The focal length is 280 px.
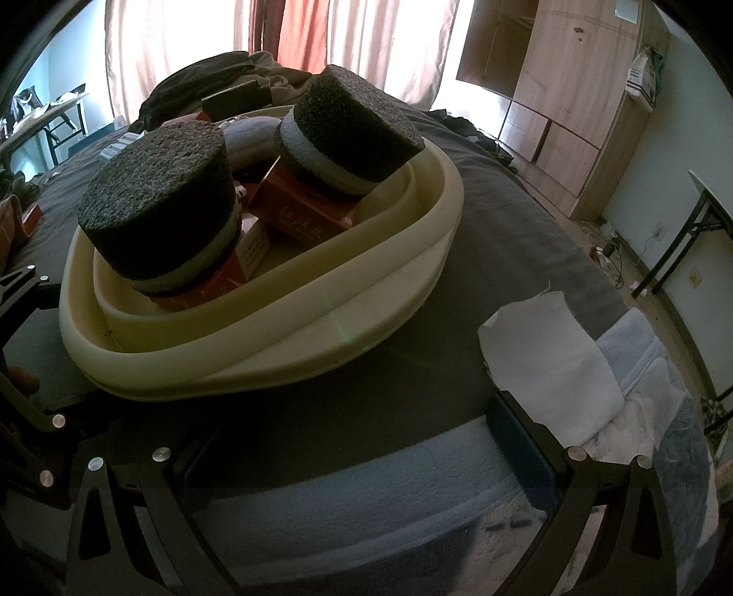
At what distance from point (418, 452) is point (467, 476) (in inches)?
0.85

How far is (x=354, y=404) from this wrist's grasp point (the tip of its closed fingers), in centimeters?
2.0

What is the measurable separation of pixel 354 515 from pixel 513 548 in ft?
0.21

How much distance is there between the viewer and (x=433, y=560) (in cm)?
7.3

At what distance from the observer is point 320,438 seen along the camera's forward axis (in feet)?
0.33

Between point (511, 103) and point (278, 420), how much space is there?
2.12 metres

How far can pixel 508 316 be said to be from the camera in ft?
0.45

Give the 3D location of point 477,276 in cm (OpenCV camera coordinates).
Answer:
(6.2, -2.6, 15.3)

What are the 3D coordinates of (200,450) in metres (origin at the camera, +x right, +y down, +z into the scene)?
(-0.051, 0.039, 0.070)

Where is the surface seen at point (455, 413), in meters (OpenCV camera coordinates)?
(0.036, 0.037, 0.109)

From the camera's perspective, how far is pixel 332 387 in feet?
0.37

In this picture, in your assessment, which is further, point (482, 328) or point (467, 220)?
point (467, 220)

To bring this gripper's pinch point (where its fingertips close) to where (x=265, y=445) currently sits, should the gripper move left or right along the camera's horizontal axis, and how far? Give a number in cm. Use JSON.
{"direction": "left", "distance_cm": 4.0}

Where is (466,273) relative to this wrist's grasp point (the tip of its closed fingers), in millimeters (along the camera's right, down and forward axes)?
(54, -63, 25)

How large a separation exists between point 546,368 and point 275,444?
0.414 ft

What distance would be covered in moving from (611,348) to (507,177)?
20.2 cm

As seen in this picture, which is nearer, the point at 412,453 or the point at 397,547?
the point at 397,547

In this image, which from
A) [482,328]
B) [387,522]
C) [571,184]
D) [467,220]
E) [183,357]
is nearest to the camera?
[183,357]

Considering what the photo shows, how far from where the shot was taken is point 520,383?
0.12m

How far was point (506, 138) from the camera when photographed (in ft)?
4.82

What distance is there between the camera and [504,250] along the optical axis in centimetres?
16.9

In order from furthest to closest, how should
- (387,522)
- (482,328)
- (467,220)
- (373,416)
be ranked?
(467,220) → (482,328) → (373,416) → (387,522)

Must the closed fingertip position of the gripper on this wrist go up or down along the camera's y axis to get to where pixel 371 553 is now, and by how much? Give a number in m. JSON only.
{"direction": "down", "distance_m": 0.043}

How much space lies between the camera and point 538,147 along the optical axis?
1.28m

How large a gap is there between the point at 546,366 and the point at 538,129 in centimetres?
186.7

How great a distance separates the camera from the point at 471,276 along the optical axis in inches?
6.01
